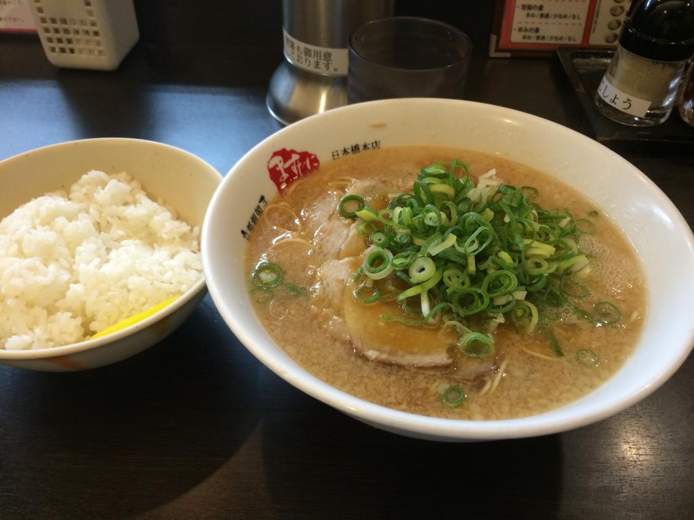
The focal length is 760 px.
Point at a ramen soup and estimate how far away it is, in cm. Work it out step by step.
Position in the image: (446, 282)
Opposite edges: (249, 252), (643, 315)
Size in pixels = √((643 - 249)² + (315 - 252)²) = 399 px
Real size ≈ 17.5 cm
Distance = focal length · real size / size in pixels = 760 · 17.5 / 399 = 33.3 cm
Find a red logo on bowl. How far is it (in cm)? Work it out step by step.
Position in the image: (290, 166)
Opposite edges: (269, 173), (317, 157)
Size in pixels = √((317 - 269)² + (173 - 157)²) = 51 px
Real size ≈ 2.5 cm
Distance = focal length · real size / size in pixels = 760 · 2.5 / 51 = 37.3 cm
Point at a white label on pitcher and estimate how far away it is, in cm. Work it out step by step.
Position in the image: (316, 57)
Opposite edges: (284, 47), (346, 67)
Size in pixels = √((346 - 284)² + (67 - 47)²) = 65 px
Real size ≈ 4.1 cm
Distance = focal length · real size / size in pixels = 760 · 4.1 / 65 = 47.9 cm
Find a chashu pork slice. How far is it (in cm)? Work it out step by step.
Position in the image: (392, 336)
Opposite edges: (343, 311), (450, 364)
Size in pixels = √((450 - 343)² + (364 - 311)²) = 119 px
Real size ≈ 5.0 cm
Distance = focal length · real size / size in pixels = 760 · 5.0 / 119 = 31.9 cm
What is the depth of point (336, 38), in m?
0.464
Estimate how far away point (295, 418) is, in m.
0.334
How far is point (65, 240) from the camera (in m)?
0.377
